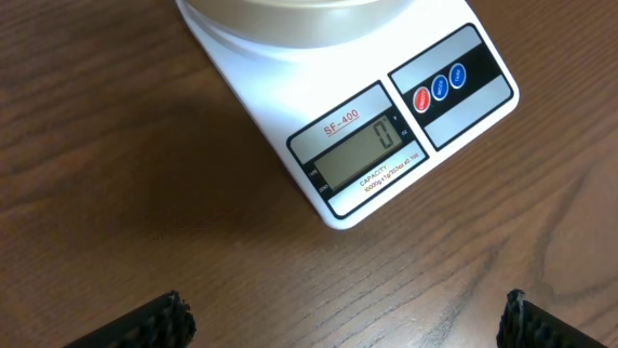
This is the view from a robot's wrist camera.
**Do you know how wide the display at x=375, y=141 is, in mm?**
Probably around 19mm.

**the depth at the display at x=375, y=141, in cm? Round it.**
20cm or so.

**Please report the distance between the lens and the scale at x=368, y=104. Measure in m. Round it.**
Somewhere near 0.20m.

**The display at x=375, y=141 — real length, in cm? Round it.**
That's around 5cm.

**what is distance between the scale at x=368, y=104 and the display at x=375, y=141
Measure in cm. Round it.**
The distance is about 2cm.

